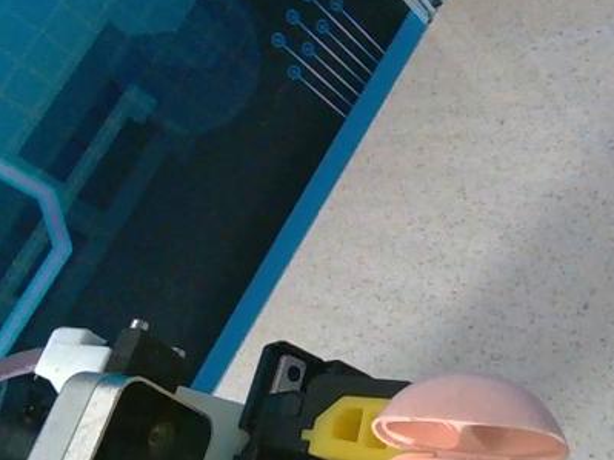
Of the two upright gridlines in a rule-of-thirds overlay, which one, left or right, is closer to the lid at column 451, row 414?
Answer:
right
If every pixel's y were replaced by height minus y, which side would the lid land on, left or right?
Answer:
right
